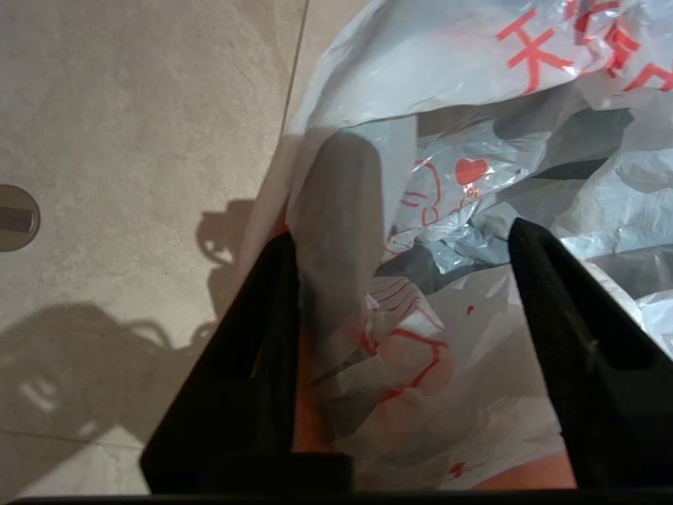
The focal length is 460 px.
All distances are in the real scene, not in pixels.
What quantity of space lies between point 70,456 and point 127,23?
390 millimetres

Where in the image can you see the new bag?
[465,176]

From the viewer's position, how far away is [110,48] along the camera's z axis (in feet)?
1.384

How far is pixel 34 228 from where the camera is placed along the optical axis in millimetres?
417

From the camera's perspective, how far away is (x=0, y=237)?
416mm

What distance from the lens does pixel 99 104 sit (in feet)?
1.381

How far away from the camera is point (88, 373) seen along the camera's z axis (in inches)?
16.42

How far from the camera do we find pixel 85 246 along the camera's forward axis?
1.372 feet

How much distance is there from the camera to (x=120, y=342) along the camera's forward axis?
418 millimetres

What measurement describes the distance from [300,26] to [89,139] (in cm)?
21.6

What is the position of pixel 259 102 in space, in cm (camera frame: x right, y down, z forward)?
(-7.1, -13.7, 42.6)

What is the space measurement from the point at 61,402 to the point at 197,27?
357mm

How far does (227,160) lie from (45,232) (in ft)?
0.558

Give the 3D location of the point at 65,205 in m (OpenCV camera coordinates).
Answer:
(-0.238, -0.041, 0.418)

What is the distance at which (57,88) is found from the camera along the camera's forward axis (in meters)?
0.420
